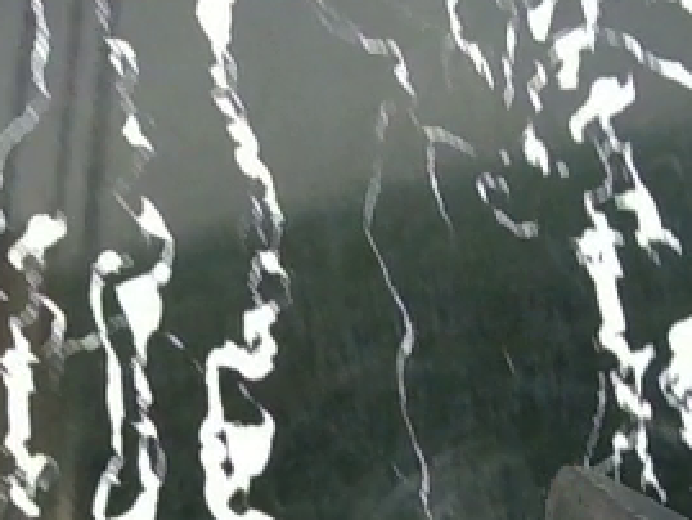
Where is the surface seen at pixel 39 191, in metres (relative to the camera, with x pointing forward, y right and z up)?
(0.352, -0.108, 0.024)

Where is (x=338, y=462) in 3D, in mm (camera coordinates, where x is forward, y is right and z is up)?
(297, -3, -60)

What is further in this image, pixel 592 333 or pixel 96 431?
pixel 96 431

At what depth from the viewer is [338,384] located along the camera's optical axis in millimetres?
305

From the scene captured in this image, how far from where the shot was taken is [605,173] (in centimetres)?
31.0

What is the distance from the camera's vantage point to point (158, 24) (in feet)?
1.19

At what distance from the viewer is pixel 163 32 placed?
1.188 ft

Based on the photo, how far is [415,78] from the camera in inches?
13.14

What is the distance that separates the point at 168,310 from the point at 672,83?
0.17 meters

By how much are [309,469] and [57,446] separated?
85 mm

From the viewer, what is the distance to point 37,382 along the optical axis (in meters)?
0.33

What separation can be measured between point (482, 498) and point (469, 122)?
11.7 centimetres

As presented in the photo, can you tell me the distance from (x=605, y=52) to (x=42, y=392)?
20.9 centimetres

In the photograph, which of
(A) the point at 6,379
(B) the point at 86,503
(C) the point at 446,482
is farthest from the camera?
(A) the point at 6,379

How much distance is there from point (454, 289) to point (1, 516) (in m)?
0.16

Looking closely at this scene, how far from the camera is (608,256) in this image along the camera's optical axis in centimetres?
30.1

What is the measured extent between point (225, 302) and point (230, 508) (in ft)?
0.22

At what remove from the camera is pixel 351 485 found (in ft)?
0.96

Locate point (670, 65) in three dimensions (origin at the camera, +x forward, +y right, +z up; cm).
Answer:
(31.7, 9.6, 5.7)

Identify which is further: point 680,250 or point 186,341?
point 186,341

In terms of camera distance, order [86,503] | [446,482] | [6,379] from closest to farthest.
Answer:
[446,482] < [86,503] < [6,379]

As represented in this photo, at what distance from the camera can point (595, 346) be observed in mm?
293
